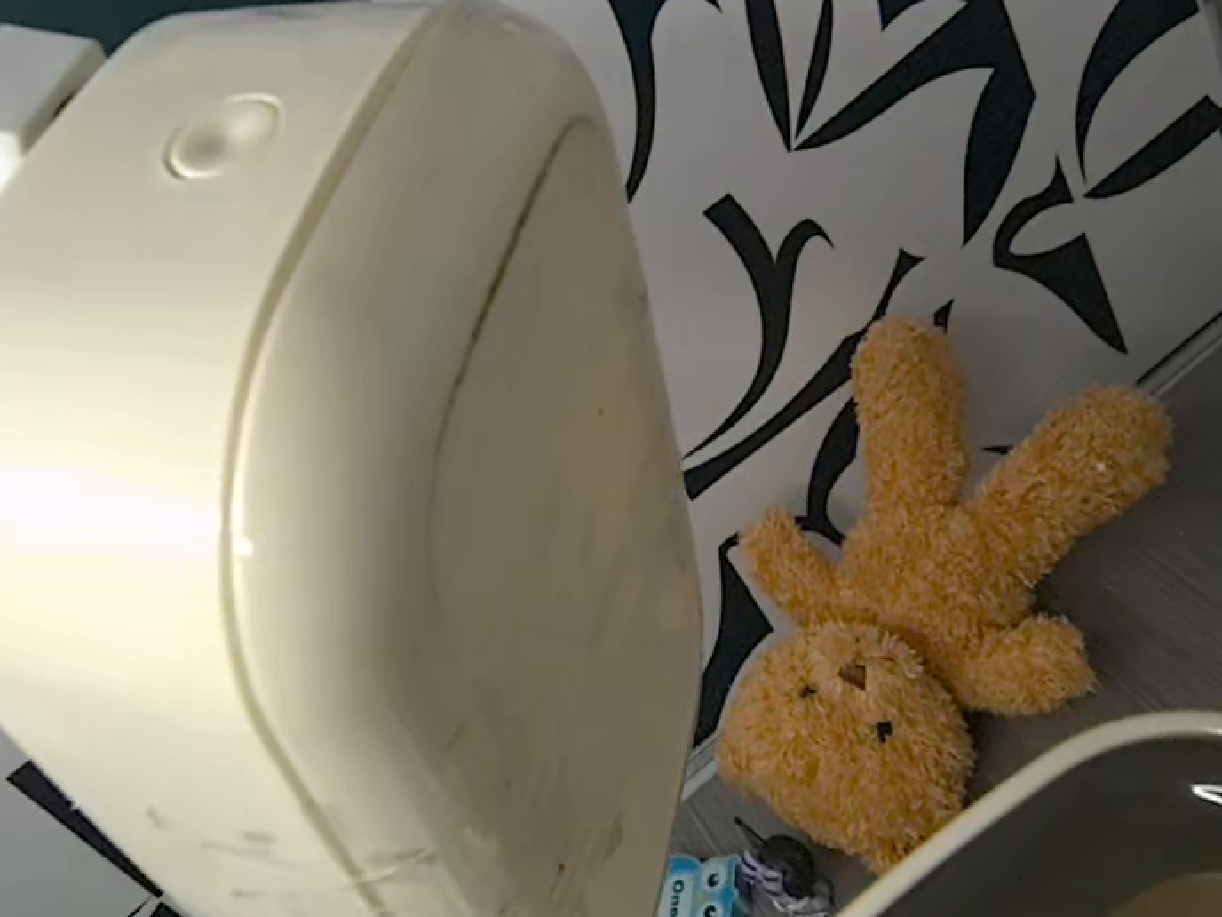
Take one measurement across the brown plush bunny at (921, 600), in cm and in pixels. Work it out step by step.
Physical span ≈ 21.2 cm
Opposite edges: (745, 541), (1086, 656)
Apparent span = sqrt((1086 - 745)^2 + (656 - 541)^2) = 360 px
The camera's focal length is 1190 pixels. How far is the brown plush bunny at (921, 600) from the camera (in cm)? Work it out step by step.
Distance = focal length * physical span / apparent span = 1190 * 21.2 / 360 = 70.1 cm
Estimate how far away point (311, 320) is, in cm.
14.4
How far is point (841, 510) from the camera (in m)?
0.851
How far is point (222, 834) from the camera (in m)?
0.170
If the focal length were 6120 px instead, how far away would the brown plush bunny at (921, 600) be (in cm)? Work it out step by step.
Distance = focal length * physical span / apparent span = 6120 * 21.2 / 360 = 360.4 cm
